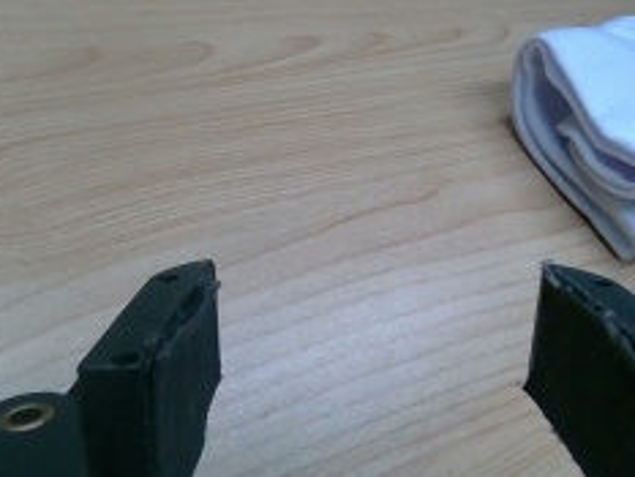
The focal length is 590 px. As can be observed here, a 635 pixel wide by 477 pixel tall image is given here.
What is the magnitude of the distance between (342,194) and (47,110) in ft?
0.321

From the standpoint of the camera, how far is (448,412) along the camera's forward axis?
0.154 metres

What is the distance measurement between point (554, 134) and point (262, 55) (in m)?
0.120

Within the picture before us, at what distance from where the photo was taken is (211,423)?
0.136 meters

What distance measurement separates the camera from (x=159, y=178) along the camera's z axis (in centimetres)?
18.3

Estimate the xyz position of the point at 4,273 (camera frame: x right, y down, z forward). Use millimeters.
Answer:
(-79, 9, 148)

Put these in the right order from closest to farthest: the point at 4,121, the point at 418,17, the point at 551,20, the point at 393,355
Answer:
the point at 393,355 → the point at 4,121 → the point at 418,17 → the point at 551,20

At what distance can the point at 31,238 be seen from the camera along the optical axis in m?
0.157

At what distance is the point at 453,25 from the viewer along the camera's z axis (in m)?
0.303

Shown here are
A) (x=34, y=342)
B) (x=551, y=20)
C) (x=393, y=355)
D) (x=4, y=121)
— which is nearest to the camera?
(x=34, y=342)

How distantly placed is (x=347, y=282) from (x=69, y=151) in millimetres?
93

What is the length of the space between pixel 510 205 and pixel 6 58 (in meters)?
0.183

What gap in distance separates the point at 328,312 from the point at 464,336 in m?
0.041

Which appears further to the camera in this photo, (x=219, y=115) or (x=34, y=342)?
(x=219, y=115)

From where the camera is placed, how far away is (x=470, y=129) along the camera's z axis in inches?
9.65

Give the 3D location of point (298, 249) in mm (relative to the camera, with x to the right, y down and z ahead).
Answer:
(-6, 3, 178)

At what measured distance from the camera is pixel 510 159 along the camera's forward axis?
23.8cm

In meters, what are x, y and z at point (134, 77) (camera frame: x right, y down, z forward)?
(-0.064, -0.057, 0.212)

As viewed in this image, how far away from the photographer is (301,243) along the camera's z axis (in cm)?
18.0

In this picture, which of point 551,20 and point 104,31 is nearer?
point 104,31

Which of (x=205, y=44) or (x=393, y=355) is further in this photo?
(x=205, y=44)

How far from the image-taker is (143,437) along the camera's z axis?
66 millimetres

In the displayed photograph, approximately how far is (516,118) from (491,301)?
0.095m
